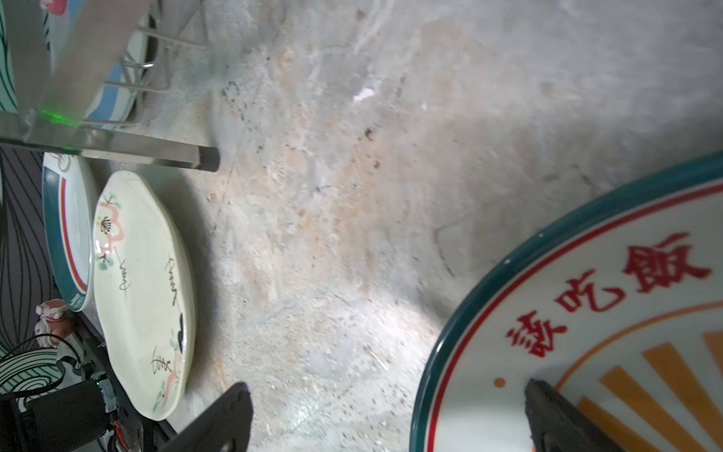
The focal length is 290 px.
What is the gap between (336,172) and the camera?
0.480 feet

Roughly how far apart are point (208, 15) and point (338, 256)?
182 millimetres

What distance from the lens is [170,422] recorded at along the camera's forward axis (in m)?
0.30

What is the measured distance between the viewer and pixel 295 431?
17.9cm

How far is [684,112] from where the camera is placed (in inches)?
2.79

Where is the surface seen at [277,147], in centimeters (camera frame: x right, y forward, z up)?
(-4.7, 17.2, 4.2)

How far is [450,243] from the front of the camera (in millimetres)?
113

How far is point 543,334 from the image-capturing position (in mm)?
81

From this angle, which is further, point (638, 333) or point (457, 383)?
point (457, 383)

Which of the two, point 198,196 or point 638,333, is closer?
point 638,333

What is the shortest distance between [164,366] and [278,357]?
158mm

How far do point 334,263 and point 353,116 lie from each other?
68mm

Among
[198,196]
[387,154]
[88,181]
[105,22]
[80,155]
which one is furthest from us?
[88,181]

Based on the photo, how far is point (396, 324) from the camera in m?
0.13

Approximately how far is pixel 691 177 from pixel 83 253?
0.57 meters

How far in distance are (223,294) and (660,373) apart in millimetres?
232

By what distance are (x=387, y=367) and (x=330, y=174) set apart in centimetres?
9.2

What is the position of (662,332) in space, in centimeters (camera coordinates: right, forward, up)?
(7.8, 6.8, -2.6)

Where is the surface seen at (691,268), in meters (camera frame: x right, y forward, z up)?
(0.079, 0.062, -0.009)

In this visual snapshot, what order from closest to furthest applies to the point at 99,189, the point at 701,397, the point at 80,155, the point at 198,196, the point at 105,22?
the point at 701,397 < the point at 105,22 < the point at 80,155 < the point at 198,196 < the point at 99,189

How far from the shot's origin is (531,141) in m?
0.09

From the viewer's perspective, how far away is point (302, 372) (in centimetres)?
17.1

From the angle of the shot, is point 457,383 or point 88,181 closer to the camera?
point 457,383
